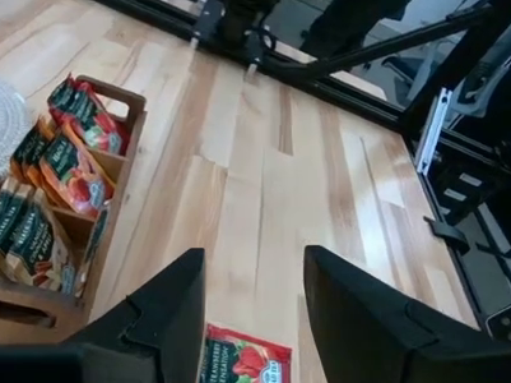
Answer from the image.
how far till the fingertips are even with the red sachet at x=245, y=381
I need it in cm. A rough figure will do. Approximately 15 cm.
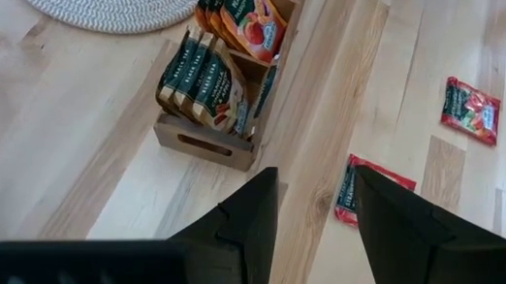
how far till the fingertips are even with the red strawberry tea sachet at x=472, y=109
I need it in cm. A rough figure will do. Approximately 26 cm.
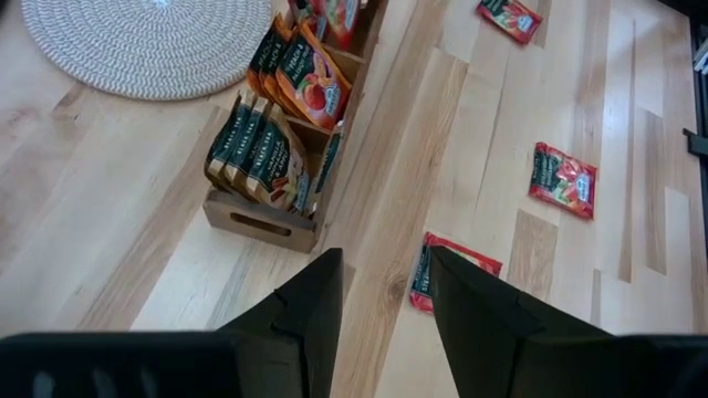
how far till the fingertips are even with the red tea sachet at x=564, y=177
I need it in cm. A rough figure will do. Approximately 26 cm.
